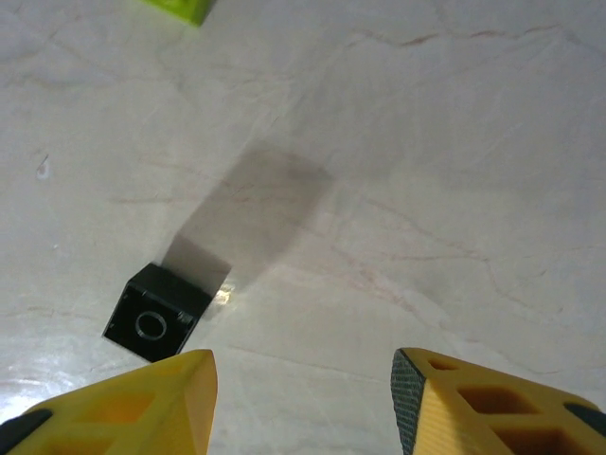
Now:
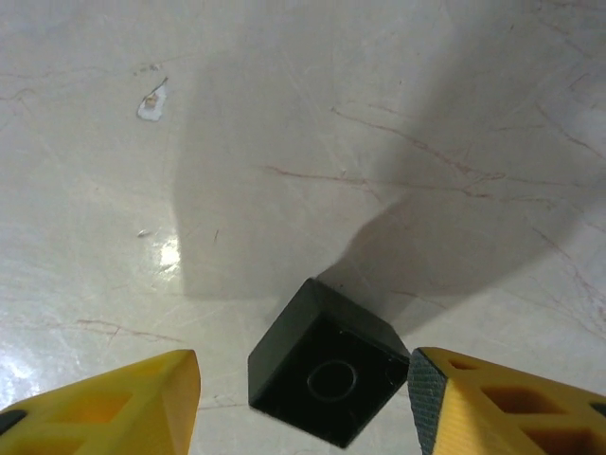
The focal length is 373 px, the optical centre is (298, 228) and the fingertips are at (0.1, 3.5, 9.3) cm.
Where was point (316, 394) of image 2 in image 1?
[143, 336]
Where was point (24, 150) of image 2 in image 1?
out of view
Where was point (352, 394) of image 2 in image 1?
[164, 336]
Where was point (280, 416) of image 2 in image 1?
[123, 344]
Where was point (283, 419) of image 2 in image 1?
[125, 346]
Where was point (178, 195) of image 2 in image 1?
[64, 221]
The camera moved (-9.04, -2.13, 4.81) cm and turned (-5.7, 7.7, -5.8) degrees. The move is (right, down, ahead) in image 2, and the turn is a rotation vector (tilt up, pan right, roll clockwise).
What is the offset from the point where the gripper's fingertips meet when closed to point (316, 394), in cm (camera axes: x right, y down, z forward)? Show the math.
In image 1: (143, 336)
Lens distortion: small
Corrected for the turn = (143, 336) rotated by (5.7, -7.7, 5.8) degrees = (76, 283)
Disparity in x = 76 - 316 = -240 px
Pixels from centre = 76 - 298 = -222 px
Depth = (focal length · move right - pixels from centre · move ahead) / disparity = (373 · (-9.04) - (-222) · 4.81) / (-240) = (-3371.92 - (-1067.82)) / (-240) = -2304.1 / (-240) = 9.6 cm
Right of the camera = (x - centre x) · depth / focal length = (316 - 298) · 9.6 / 373 = 0.5 cm
Down from the camera = (y - centre y) · depth / focal length = (394 - 228) · 9.6 / 373 = 4.3 cm
Offset = (right, down, depth) - fingertips = (0.5, 4.3, 9.6) - (0.1, 3.5, 9.3) = (0.4, 0.8, 0.3) cm
Between the fingers? yes
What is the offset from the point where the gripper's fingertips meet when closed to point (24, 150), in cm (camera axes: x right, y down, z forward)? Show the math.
In image 1: out of view, so can't triangulate
Depth ≈ 9.5 cm
Right of the camera = (x - centre x) · depth / focal length = (24 - 298) · 9.5 / 373 = -7.0 cm
Down from the camera = (y - centre y) · depth / focal length = (150 - 228) · 9.5 / 373 = -2.0 cm
Offset = (right, down, depth) - fingertips = (-7.0, -2.0, 9.5) - (0.1, 3.5, 9.3) = (-7.1, -5.5, 0.2) cm
Between the fingers? no
